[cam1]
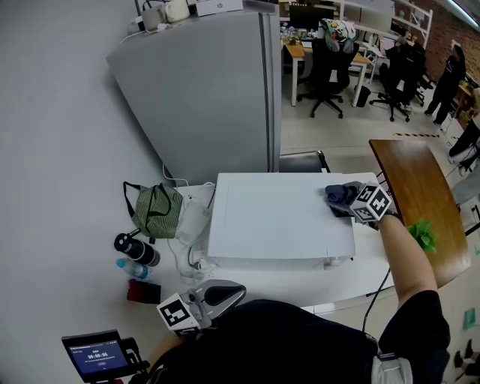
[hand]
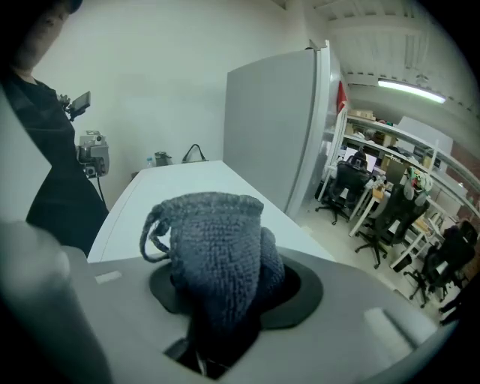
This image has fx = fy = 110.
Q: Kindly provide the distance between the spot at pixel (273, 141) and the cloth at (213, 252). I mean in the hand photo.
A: 501 millimetres
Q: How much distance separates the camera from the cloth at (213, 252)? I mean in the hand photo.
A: 57 millimetres
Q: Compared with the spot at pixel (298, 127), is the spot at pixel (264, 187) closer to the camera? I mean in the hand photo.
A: nope
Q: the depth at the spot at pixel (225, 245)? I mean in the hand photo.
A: 59 millimetres
